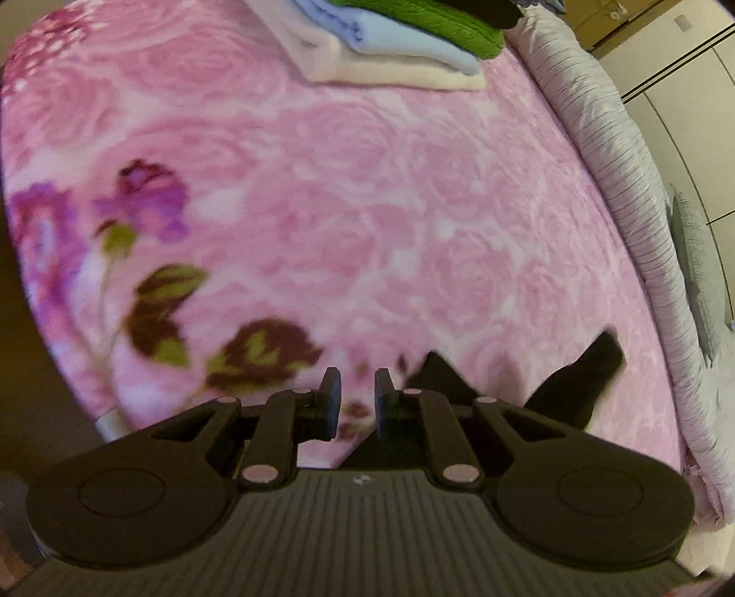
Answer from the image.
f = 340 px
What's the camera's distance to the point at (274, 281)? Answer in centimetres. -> 18.9 cm
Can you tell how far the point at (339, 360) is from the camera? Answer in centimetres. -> 19.7 cm
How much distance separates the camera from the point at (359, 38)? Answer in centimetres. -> 21.9 cm
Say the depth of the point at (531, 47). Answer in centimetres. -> 54.4 cm
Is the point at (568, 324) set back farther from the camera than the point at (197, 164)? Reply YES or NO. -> YES
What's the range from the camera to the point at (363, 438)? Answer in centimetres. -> 18.9 cm
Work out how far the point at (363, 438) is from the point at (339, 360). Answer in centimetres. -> 4.9 cm
